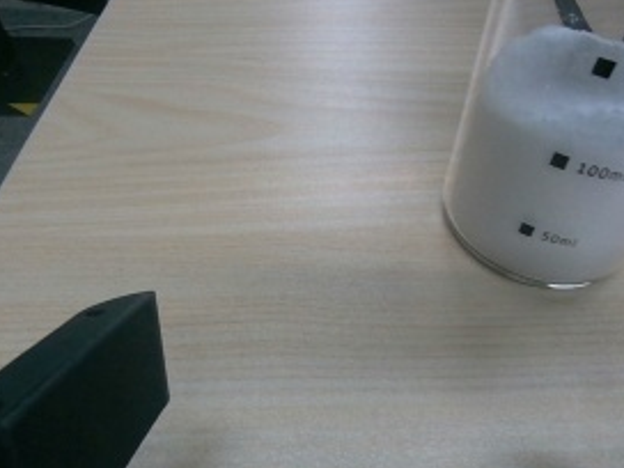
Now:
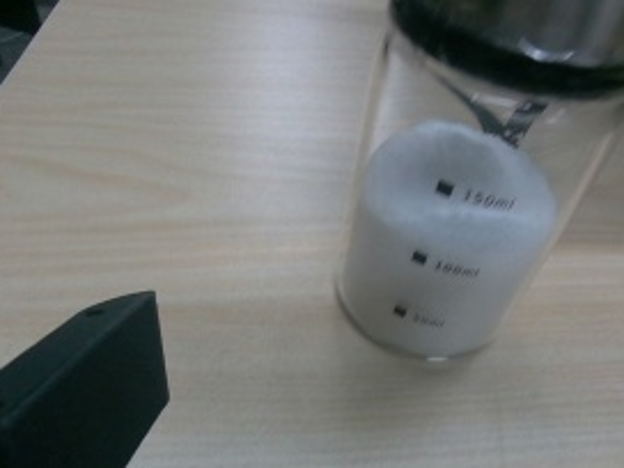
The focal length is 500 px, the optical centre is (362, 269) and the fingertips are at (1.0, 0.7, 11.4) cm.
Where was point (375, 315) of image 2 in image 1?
[495, 236]
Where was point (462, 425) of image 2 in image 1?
[578, 356]
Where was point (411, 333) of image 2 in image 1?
[537, 255]
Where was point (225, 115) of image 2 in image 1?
[312, 51]
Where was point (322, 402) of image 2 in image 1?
[435, 329]
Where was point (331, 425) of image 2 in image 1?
[443, 352]
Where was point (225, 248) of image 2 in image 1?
[325, 178]
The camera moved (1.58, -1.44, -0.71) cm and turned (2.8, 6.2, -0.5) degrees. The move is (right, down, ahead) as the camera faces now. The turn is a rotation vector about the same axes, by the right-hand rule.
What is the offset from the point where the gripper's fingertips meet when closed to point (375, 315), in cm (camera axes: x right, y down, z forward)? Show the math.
Match in image 1: (495, 236)
Lens distortion: small
Corrected for the turn = (495, 236) rotated by (-2.8, -6.2, 0.5) degrees = (438, 262)
Shift in x = 438 - 375 = 63 px
Pixels from centre = 438 - 362 = 76 px
Depth = (focal length · move right - pixels from centre · move ahead) / shift = (500 · 1.58 - 76 · (-0.71)) / 63 = (790 - (-53.96)) / 63 = 843.96 / 63 = 13.4 cm
Right of the camera = (x - centre x) · depth / focal length = (375 - 362) · 13.4 / 500 = 0.3 cm
Down from the camera = (y - centre y) · depth / focal length = (315 - 269) · 13.4 / 500 = 1.2 cm
Offset = (right, down, depth) - fingertips = (0.3, 1.2, 13.4) - (1.0, 0.7, 11.4) = (-0.7, 0.5, 2.0) cm
Between the fingers? no
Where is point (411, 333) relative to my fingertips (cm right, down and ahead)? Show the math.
Match in image 1: (537, 255)
Lens distortion: small
Corrected for the turn = (537, 255) rotated by (-2.8, -6.2, 0.5) degrees = (478, 281)
Shift in x = 478 - 411 = 67 px
Pixels from centre = 478 - 362 = 116 px
Depth = (focal length · move right - pixels from centre · move ahead) / shift = (500 · 1.58 - 116 · (-0.71)) / 67 = (790 - (-82.36)) / 67 = 872.36 / 67 = 13.0 cm
Right of the camera = (x - centre x) · depth / focal length = (411 - 362) · 13.0 / 500 = 1.3 cm
Down from the camera = (y - centre y) · depth / focal length = (333 - 269) · 13.0 / 500 = 1.7 cm
Offset = (right, down, depth) - fingertips = (1.3, 1.7, 13.0) - (1.0, 0.7, 11.4) = (0.3, 1.0, 1.6) cm
Between the fingers? maybe
